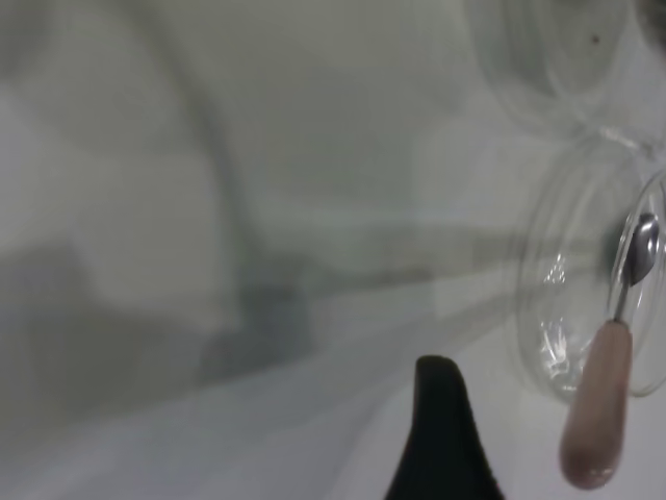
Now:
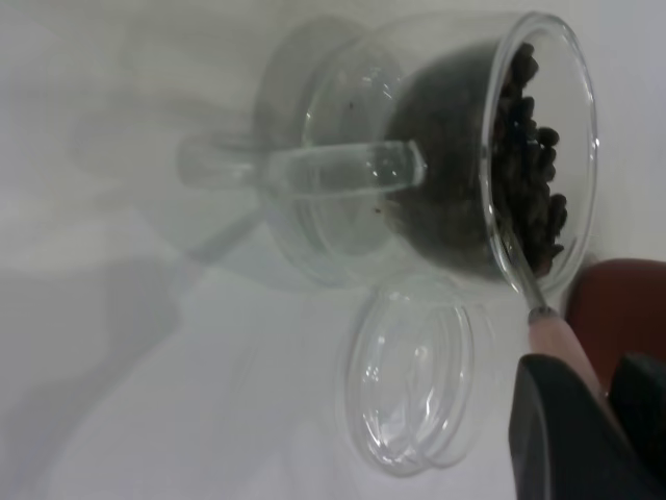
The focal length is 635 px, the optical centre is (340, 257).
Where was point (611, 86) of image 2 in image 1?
out of view
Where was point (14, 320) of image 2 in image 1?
[135, 106]
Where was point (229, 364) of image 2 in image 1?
[399, 221]
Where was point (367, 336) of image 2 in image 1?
[554, 212]
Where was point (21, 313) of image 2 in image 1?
[145, 97]
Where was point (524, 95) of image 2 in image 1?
out of view
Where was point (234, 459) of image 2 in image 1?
[398, 348]
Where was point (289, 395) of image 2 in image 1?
[464, 274]
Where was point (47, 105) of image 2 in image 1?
out of view
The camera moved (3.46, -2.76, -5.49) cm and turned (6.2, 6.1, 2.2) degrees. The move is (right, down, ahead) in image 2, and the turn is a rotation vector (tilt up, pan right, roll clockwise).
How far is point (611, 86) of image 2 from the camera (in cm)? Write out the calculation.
Match in image 1: out of view, so can't triangulate
Depth by eye ≈ 47.0 cm
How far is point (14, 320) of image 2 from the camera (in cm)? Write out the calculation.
Match in image 1: (135, 106)
Lens distortion: small
Corrected for the turn = (135, 106) rotated by (-6.2, -6.1, -2.2) degrees = (58, 182)
Shift in y = 182 - 320 = -138 px
Pixels from centre = 182 - 257 = -75 px
Depth = (focal length × move down - pixels from centre × move ahead) / shift = (635 × (-2.76) - (-75) × (-5.49)) / (-138) = (-1752.6 - 411.75) / (-138) = -2164.35 / (-138) = 15.7 cm
